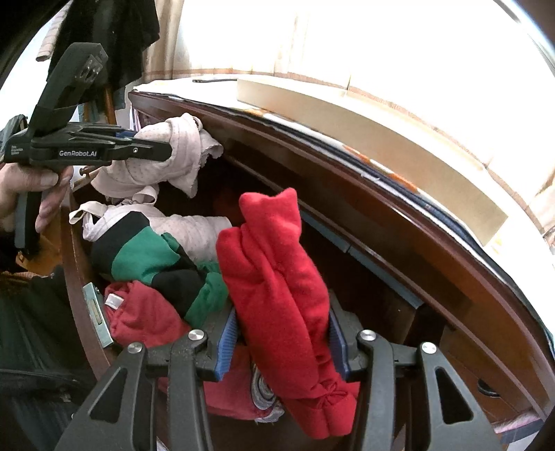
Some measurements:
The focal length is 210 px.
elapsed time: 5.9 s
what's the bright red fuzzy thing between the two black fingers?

a rolled or folded red cloth

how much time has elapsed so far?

5.9 seconds have elapsed.

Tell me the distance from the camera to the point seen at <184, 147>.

184 mm

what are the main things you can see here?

folded cloths, wooden drawer, black grippers, a hand

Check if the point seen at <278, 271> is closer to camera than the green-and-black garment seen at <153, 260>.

Yes

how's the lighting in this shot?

it's very bright and washed out toward the top right, while the lower area is darker.

